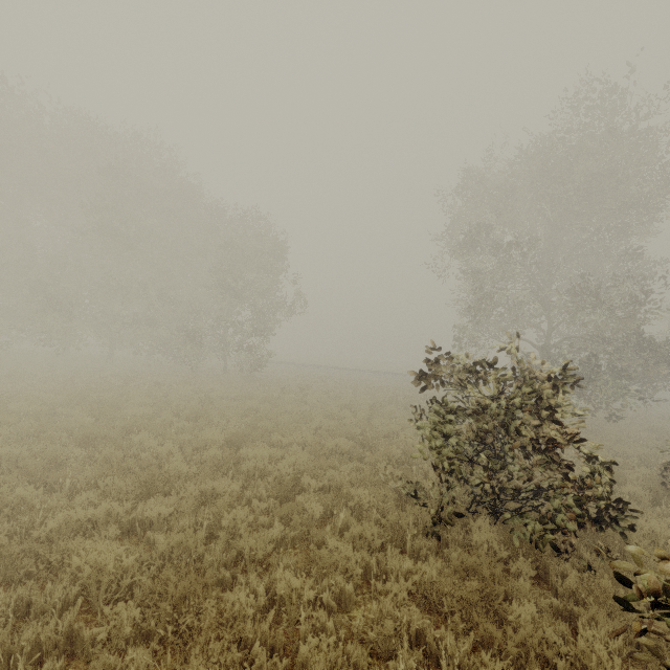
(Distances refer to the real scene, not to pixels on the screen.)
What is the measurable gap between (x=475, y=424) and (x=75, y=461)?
833 centimetres

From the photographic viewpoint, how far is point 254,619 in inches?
154

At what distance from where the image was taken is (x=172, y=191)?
21.5 m

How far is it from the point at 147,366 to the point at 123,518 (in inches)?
801

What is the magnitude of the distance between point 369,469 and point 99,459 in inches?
230

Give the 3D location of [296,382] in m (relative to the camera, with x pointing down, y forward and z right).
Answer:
(3.49, 24.58, -2.80)

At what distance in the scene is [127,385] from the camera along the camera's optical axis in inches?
604

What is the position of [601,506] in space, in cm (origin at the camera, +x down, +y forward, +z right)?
(266, 520, 414)

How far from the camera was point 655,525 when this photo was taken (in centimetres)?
635

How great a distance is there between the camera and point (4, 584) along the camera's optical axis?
4.23m

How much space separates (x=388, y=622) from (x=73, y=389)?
1520 cm

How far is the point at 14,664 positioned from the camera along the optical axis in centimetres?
318

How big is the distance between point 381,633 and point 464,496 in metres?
4.39

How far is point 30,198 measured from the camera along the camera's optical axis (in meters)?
21.2

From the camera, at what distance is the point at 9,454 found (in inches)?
276

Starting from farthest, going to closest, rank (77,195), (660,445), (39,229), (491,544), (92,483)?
(39,229) > (77,195) > (660,445) > (92,483) > (491,544)

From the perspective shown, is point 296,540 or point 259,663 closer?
point 259,663

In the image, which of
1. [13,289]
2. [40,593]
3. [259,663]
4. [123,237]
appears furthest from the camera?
[13,289]

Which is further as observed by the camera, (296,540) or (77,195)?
(77,195)

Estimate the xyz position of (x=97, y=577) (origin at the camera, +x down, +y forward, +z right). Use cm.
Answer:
(284, 392, -278)

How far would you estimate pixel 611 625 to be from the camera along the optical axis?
4094 mm

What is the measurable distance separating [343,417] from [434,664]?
37.2 ft

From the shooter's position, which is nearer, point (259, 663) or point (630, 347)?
point (259, 663)
